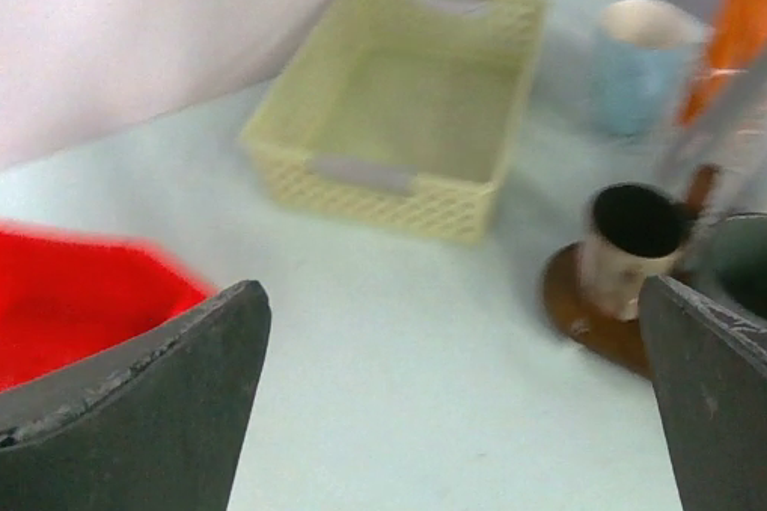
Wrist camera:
Query: For my lab report, what is the width of the light blue mug at pixel (647, 45)? Reply in plain English.
Result: 0.085 m wide.
Query: What's the range from the camera to the red compartmented plastic bin at pixel (20, 299)? Reply in plain English.
Result: Around 0.495 m.
Query: Determine the length of the light blue mug at pixel (647, 45). Reply in plain English.
Result: Probably 0.128 m.
